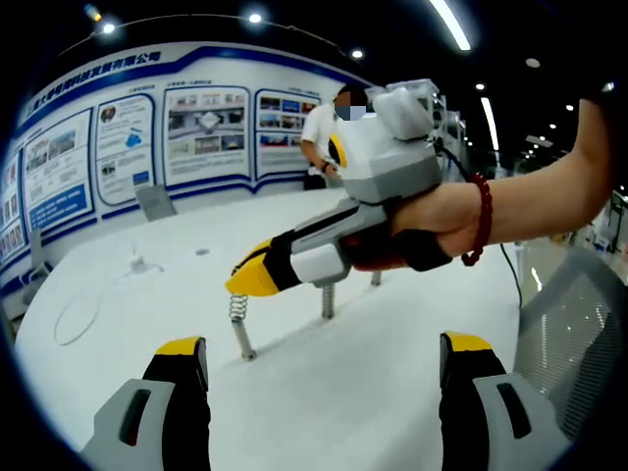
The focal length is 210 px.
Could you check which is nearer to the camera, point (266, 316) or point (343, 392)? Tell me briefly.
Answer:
Point (343, 392) sits closer.
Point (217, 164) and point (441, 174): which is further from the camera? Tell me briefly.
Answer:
Point (217, 164), I'd say.
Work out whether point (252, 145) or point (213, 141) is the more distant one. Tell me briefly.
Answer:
point (252, 145)
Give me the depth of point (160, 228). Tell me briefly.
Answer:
Somewhere near 25.4 inches.
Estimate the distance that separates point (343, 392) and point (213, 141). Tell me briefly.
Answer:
Around 90.1 inches, point to point.
